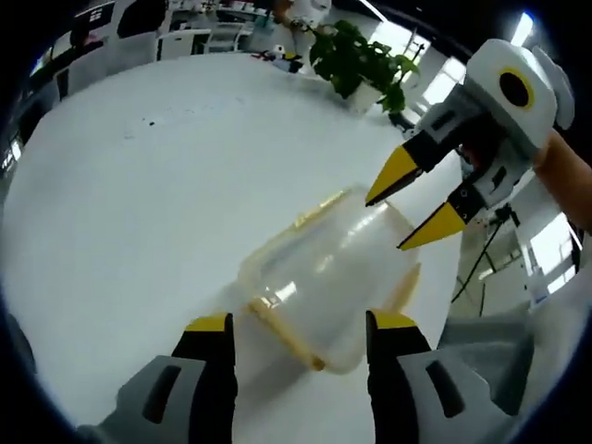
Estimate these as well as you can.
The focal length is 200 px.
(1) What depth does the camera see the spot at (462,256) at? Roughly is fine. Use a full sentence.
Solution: Along the camera's viewing axis, the spot at (462,256) is 178 cm out.
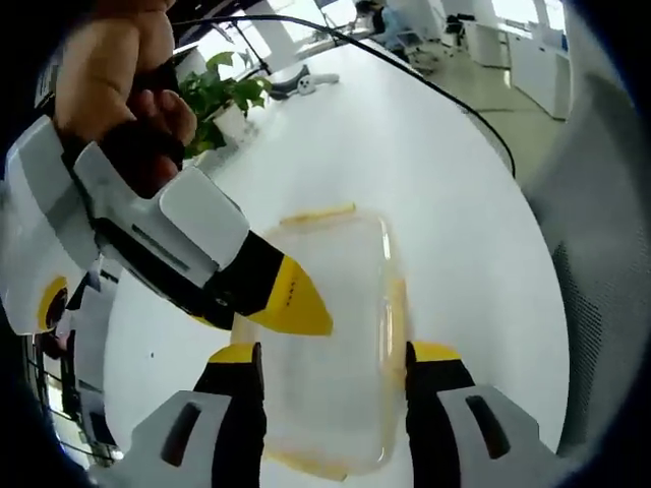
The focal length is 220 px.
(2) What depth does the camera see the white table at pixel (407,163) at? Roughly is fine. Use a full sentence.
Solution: Along the camera's viewing axis, the white table at pixel (407,163) is 25 cm out.
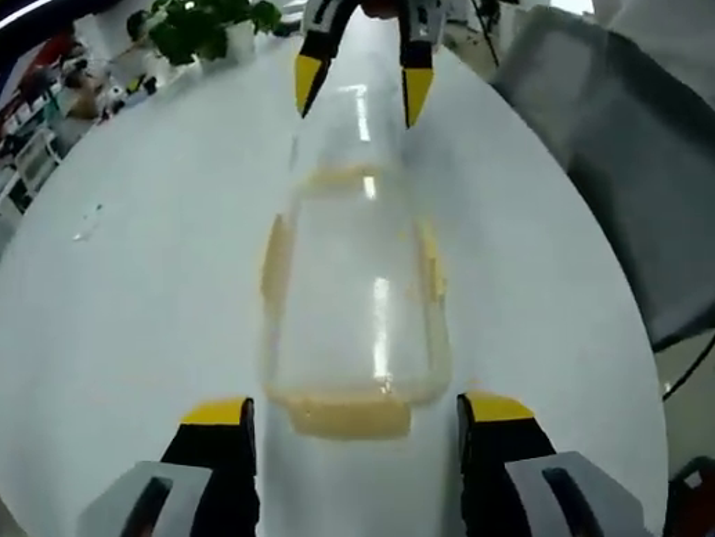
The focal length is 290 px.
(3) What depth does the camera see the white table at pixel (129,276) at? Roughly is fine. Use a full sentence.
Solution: Along the camera's viewing axis, the white table at pixel (129,276) is 22 cm out.
